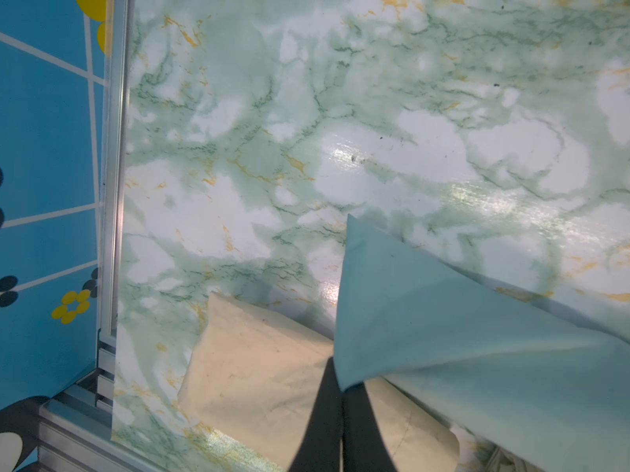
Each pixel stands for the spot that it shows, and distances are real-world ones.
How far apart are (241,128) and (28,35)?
169mm

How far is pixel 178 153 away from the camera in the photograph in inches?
7.13

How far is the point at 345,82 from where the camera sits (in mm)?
141

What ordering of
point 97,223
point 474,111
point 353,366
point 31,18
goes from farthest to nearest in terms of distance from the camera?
point 97,223
point 31,18
point 474,111
point 353,366

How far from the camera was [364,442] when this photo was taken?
0.065 m

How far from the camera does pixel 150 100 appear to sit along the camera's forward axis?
178 mm

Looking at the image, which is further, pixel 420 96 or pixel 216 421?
pixel 216 421

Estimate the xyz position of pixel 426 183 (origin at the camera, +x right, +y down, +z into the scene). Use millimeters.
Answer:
(63, -28, 142)

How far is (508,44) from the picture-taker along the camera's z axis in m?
0.116

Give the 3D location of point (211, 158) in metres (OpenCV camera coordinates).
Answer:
(-0.066, -0.048, 0.175)

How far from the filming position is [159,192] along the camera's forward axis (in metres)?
0.193

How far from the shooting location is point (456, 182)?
0.137m

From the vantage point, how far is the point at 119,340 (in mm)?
238

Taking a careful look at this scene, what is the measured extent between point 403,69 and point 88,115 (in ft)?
0.858

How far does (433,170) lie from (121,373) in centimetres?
29.2

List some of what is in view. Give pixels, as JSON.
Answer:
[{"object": "mint sleeve", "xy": [477, 367]}]

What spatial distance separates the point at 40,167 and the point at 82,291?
11.6cm
